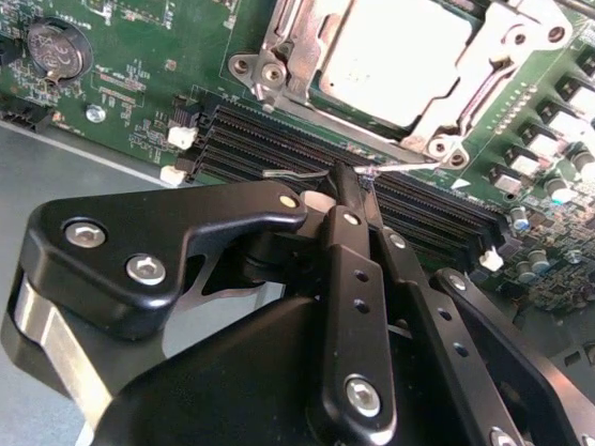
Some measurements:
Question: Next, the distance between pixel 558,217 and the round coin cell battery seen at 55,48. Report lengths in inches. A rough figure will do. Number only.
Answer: 9

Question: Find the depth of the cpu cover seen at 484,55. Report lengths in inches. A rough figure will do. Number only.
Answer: 5

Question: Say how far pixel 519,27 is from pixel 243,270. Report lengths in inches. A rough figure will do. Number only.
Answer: 4

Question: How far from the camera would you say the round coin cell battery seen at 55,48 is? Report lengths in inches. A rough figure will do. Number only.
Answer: 6

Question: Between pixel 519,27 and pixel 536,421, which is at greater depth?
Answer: pixel 519,27

